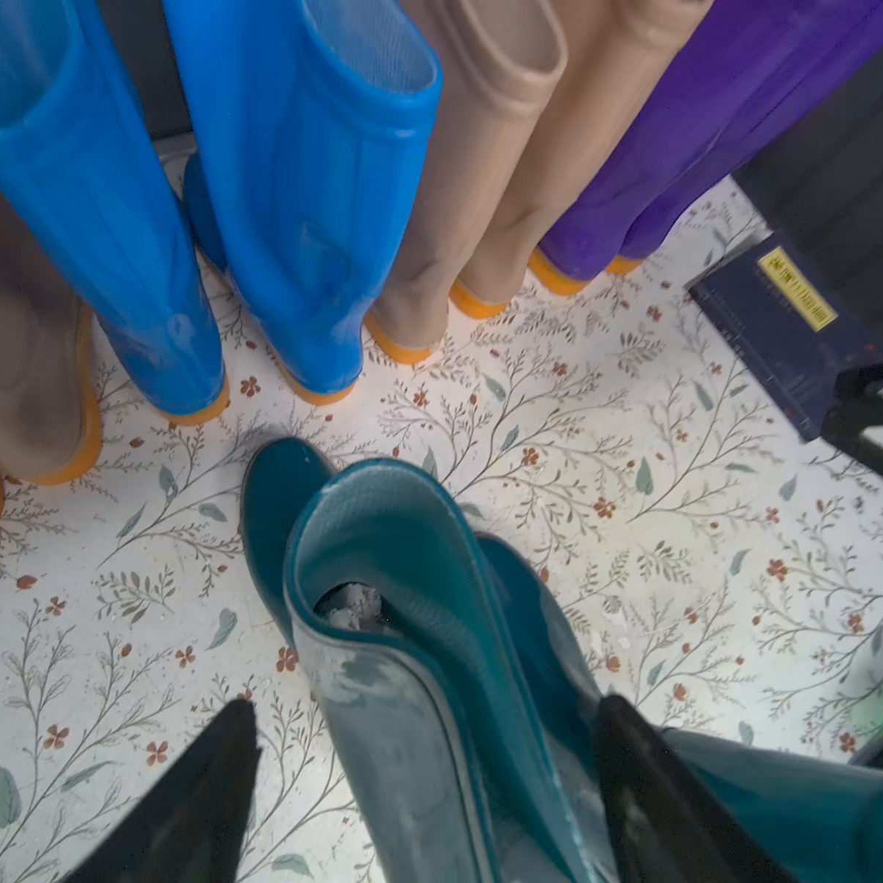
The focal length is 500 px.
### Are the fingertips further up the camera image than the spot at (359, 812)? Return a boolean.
True

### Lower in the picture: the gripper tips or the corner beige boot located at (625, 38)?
The gripper tips

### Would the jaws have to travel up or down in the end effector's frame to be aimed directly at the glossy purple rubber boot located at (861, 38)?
Up

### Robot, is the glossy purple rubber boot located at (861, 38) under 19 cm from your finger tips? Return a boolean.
False

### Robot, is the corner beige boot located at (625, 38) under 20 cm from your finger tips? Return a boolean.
False

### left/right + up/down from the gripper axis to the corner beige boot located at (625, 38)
Right 9.7 cm, up 14.1 cm

